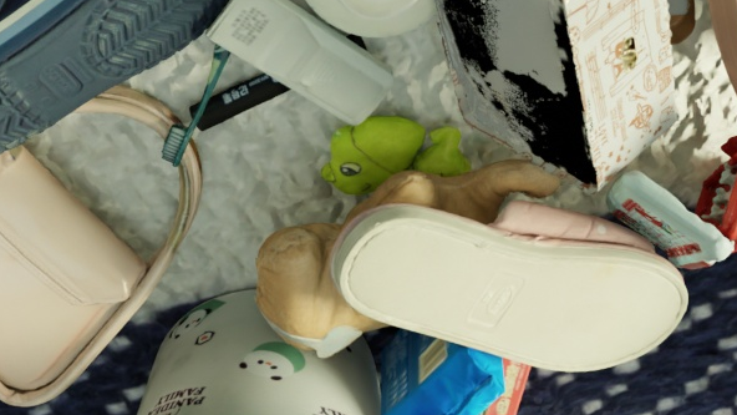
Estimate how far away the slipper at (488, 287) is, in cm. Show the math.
Edges: (330, 255), (679, 323)
Physical span parallel to the image plane ≈ 24.3 cm
Apparent span = sqrt((679 - 330)^2 + (323 - 255)^2) = 356 px
Focal length ≈ 1140 px
Depth = focal length * physical span / apparent span = 1140 * 24.3 / 356 = 77.8 cm
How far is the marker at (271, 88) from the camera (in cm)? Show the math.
Edges: (202, 116), (363, 39)
Physical span parallel to the image plane ≈ 12.4 cm
Apparent span = sqrt((363 - 202)^2 + (116 - 39)^2) = 178 px
Depth = focal length * physical span / apparent span = 1140 * 12.4 / 178 = 79.4 cm
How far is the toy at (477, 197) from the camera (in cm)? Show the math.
Edges: (260, 312), (555, 173)
Physical span parallel to the image plane ≈ 23.1 cm
Apparent span = sqrt((555 - 260)^2 + (312 - 173)^2) = 326 px
Depth = focal length * physical span / apparent span = 1140 * 23.1 / 326 = 80.8 cm
